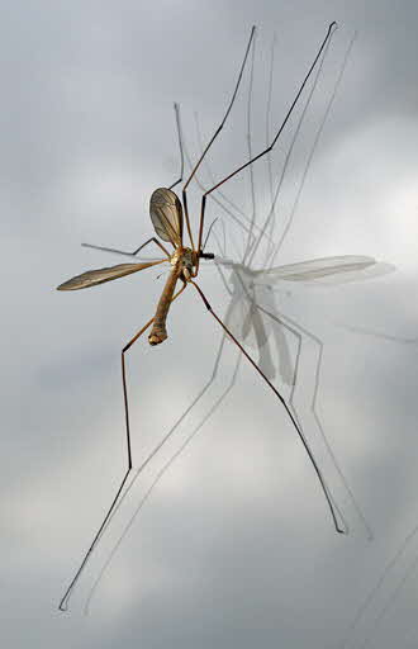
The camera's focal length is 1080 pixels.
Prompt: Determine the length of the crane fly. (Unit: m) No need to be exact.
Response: 0.09

